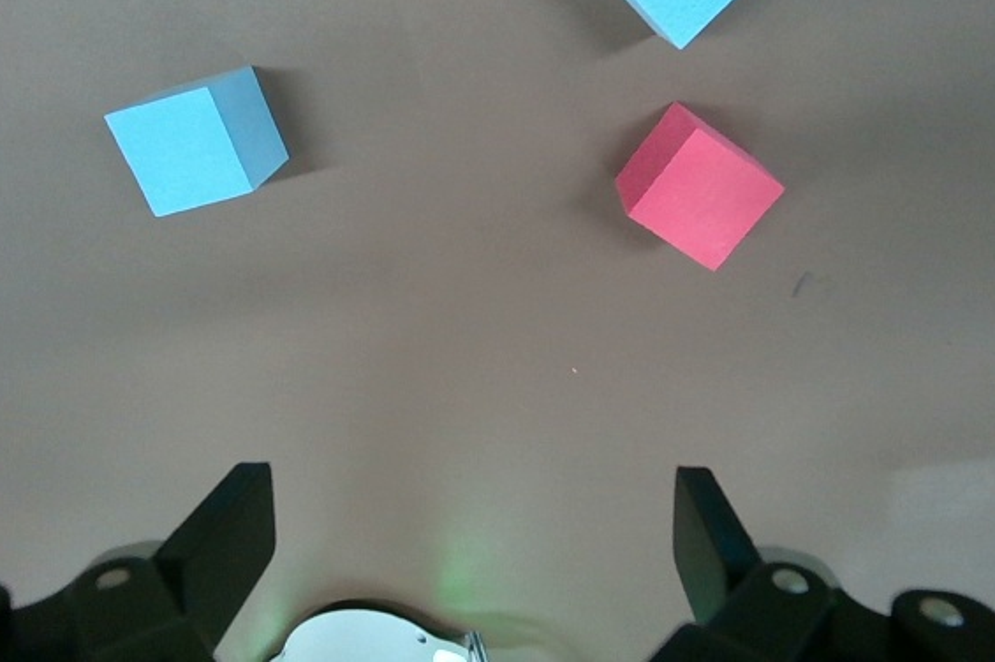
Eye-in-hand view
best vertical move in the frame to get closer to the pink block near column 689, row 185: up
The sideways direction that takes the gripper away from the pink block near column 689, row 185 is left.
